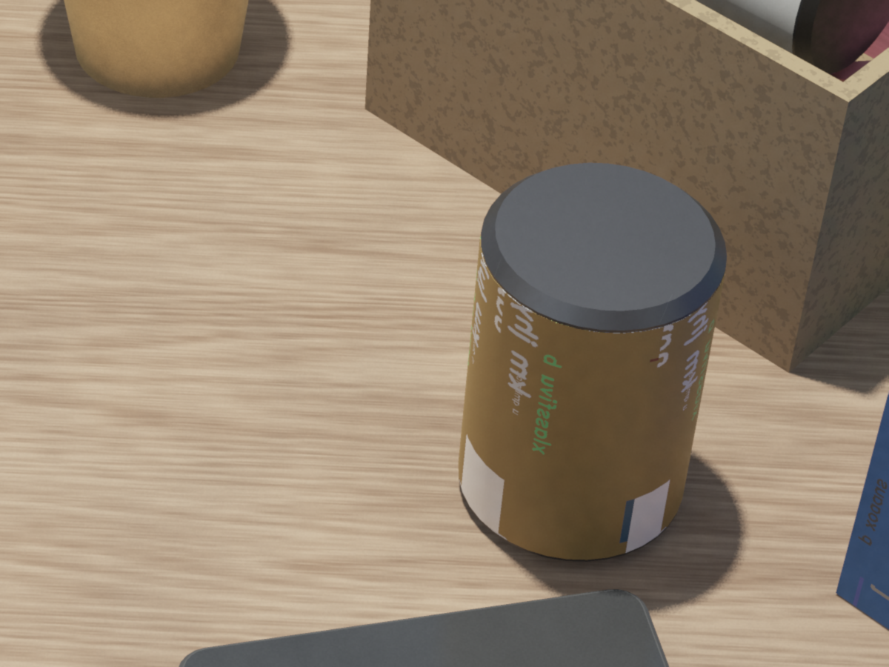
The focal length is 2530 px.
Tell me the distance from the viewpoint to the can at (587, 359). Give it in cm. A rough figure will do. Say it as you would aloud.
Seventy-four centimetres.

Can you tell how far pixel (696, 290) is from the camera? Give it in cm. A rough figure will do. Say it as you would aloud.
Seventy-four centimetres.

What's the spatial distance between the can at (587, 359) and pixel (346, 61)? Give it in cm. A rough figure will do. Say it as you would aloud.
Twenty-eight centimetres.

